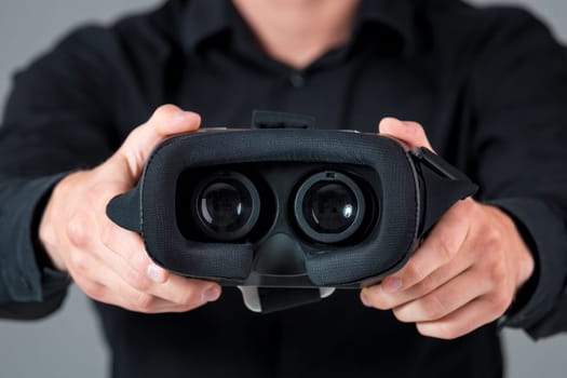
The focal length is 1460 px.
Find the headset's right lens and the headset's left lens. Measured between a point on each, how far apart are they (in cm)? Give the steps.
Headset's right lens: at (227, 205), depth: about 92.7 cm
Headset's left lens: at (329, 206), depth: about 92.4 cm
Gap across the image: about 6.5 cm
Depth gap = 92.7 - 92.4 = 0.3 cm
Straight-line distance = sqrt(gap across the image^2 + depth gap^2) = sqrt(6.5^2 + 0.3^2) = 6.5 cm
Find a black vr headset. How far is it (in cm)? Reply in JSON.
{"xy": [285, 208], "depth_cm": 92.4}
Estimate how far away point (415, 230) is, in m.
0.887
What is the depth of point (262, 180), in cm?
92.9
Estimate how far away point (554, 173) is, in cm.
120.7
